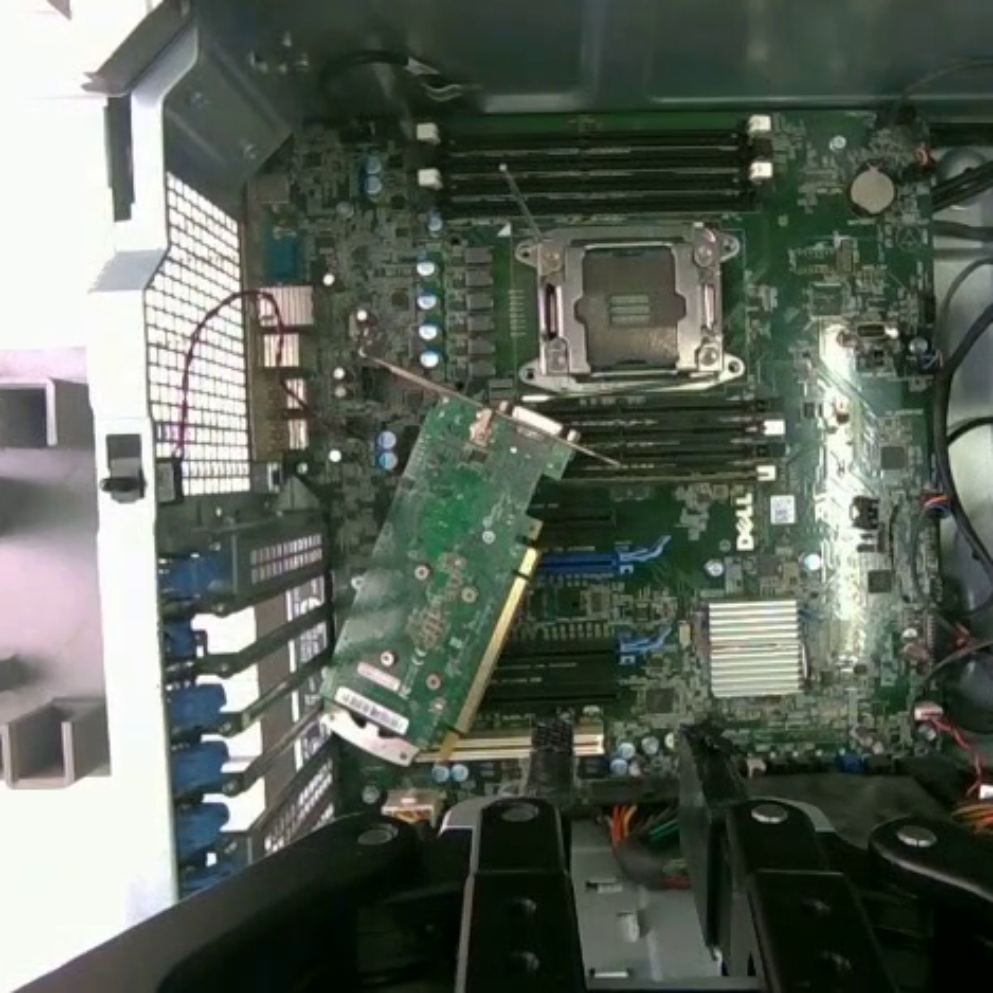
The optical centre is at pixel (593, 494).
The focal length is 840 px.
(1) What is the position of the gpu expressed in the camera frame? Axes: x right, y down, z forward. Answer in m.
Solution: (-0.067, 0.036, 0.358)
